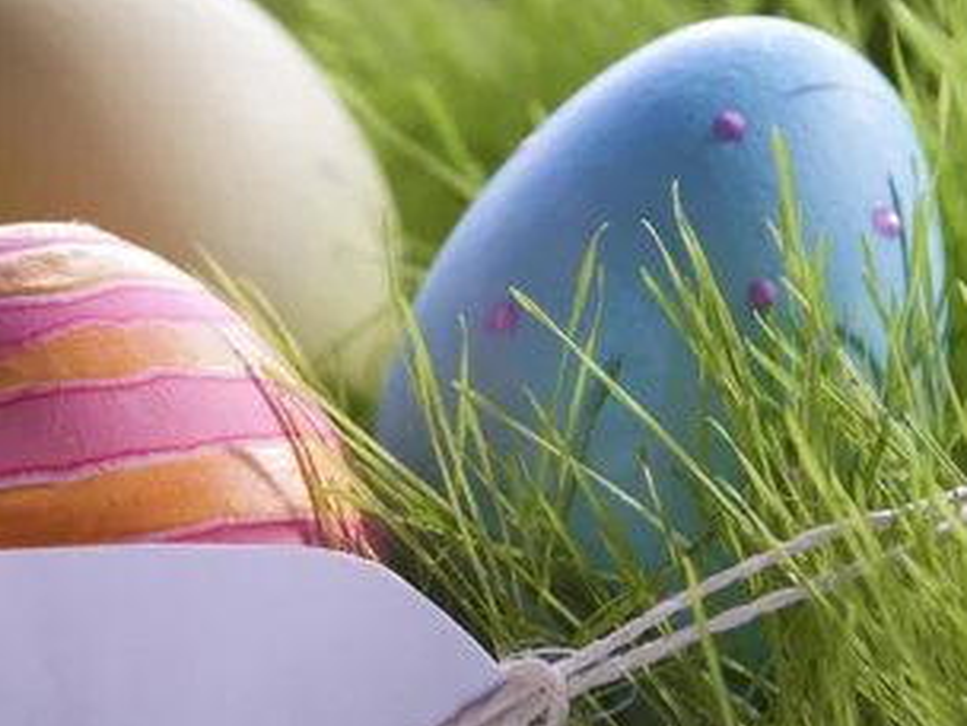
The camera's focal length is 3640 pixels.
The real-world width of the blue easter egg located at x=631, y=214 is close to 4 cm.
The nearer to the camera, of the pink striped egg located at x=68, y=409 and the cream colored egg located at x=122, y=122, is the pink striped egg.
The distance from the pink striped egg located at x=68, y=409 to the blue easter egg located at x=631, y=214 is 5 cm.
